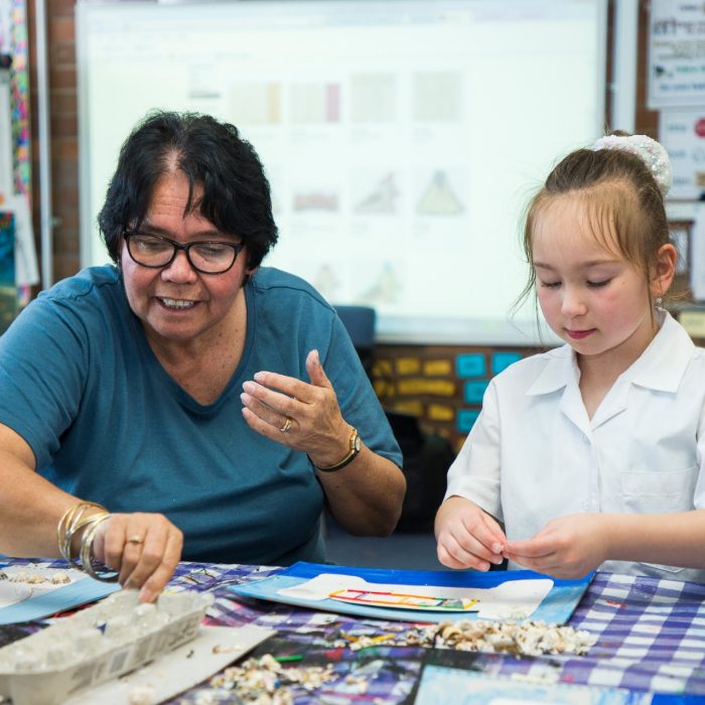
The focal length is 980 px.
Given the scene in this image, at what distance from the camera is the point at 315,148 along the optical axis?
3.53 m

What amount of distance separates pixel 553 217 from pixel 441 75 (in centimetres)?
222

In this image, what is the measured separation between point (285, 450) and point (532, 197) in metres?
0.53

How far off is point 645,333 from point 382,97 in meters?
2.27

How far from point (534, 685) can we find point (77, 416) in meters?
0.84

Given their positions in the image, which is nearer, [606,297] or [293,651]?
[293,651]

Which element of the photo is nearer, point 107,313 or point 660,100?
point 107,313

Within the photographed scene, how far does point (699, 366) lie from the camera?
4.40 feet

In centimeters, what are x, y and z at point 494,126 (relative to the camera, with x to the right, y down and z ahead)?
(48, -77, 337)

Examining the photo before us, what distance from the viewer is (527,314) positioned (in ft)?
11.2

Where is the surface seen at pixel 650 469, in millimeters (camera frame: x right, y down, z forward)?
(401, 158, 1326)

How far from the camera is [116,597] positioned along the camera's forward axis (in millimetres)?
996

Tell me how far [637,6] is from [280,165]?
4.33 feet

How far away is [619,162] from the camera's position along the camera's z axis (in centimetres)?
136

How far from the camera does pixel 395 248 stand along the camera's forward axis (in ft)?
11.5

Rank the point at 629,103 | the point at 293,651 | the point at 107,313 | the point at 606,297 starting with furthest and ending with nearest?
1. the point at 629,103
2. the point at 107,313
3. the point at 606,297
4. the point at 293,651

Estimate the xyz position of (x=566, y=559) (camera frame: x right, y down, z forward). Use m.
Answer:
(0.23, 0.23, 1.08)

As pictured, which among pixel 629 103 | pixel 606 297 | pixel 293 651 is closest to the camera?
pixel 293 651

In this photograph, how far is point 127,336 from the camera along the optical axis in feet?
4.94

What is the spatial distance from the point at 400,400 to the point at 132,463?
219 cm

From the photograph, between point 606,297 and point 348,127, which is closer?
point 606,297

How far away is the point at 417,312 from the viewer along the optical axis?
11.5 feet

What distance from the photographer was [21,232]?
11.8 feet
